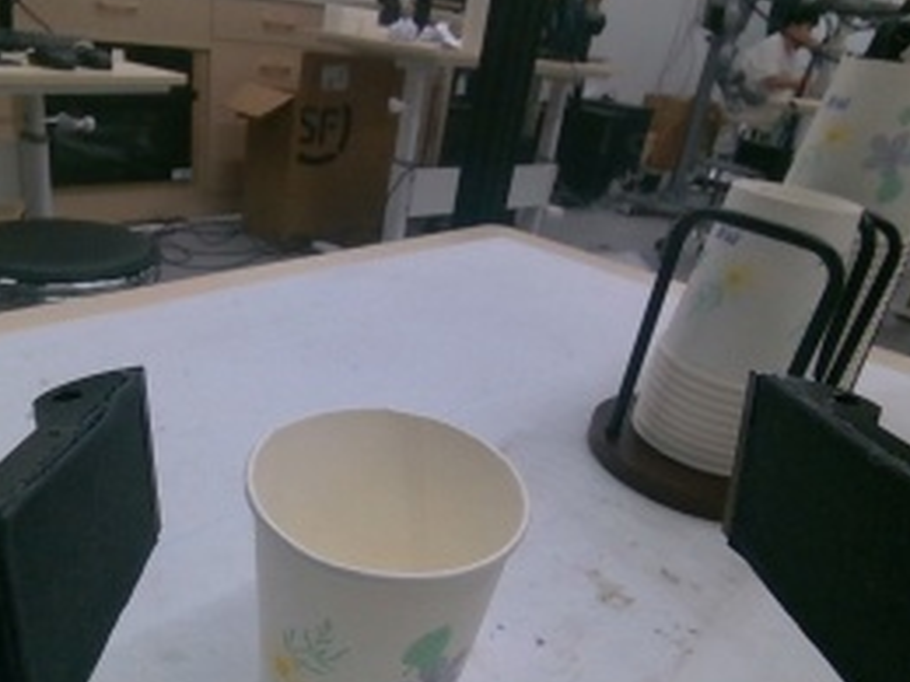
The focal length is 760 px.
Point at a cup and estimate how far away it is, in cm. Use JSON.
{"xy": [386, 498], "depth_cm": 21.9}
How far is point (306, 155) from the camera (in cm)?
254.2
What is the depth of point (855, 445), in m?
0.080
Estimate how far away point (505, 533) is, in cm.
18.9
